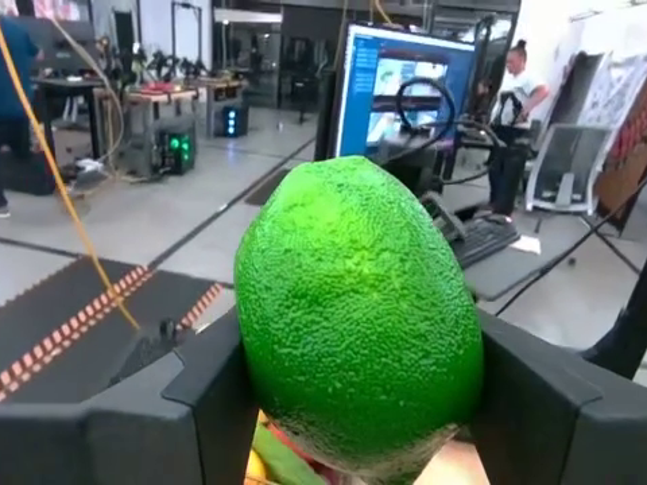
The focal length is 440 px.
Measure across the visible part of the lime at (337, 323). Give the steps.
Real size: about 4.6 cm
Endpoints: (240, 327), (479, 318)
Size in the image = sqrt((479 - 240)^2 + (327 - 318)^2) = 239 px
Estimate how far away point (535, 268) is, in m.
1.292
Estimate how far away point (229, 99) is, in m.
5.820
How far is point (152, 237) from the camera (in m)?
3.318
